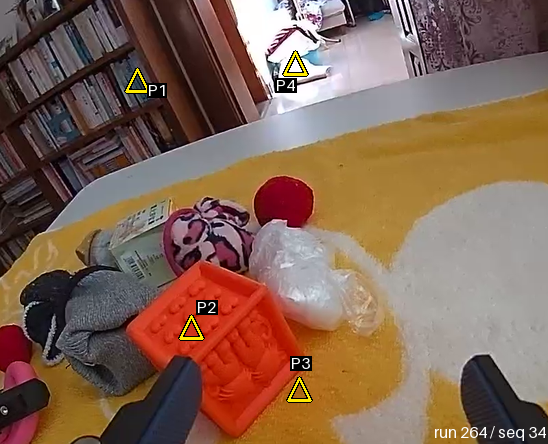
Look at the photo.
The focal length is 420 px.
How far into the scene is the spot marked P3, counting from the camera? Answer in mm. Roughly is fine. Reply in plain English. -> Roughly 181mm.
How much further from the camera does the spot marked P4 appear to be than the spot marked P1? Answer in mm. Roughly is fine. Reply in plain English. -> Around 1544mm, I think.
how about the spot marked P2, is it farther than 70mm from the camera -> Yep
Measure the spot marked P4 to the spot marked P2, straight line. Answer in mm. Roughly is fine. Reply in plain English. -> They're about 3138mm apart.
